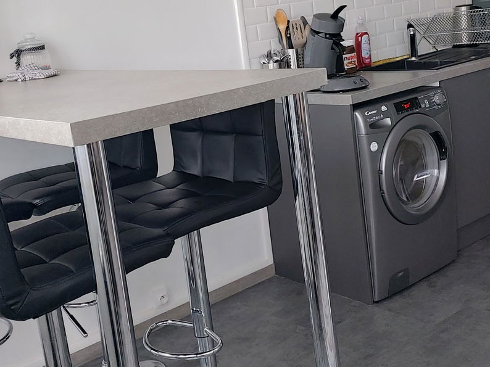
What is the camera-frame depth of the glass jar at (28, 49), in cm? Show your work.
Opposite edges: (9, 55), (49, 55)
True span across the view ≈ 13.8 cm
Span in the image = 49 − 9 = 40 px
Focal length ≈ 710 px
Depth = focal length × true span ÷ span in the image = 710 × 13.8 ÷ 40 = 244.9 cm
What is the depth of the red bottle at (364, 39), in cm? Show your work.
Opposite edges: (360, 15), (364, 68)
True span across the view ≈ 27.1 cm
Span in the image = √((364 − 360)² + (68 − 15)²) = 53 px
Depth = focal length × true span ÷ span in the image = 710 × 27.1 ÷ 53 = 363.0 cm
